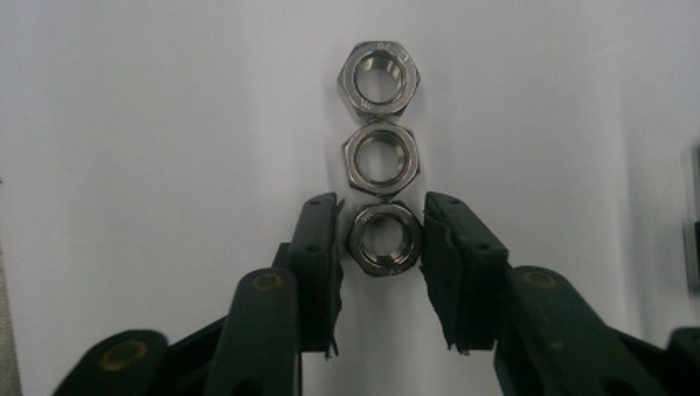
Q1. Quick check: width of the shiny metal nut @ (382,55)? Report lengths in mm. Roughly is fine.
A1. 22 mm

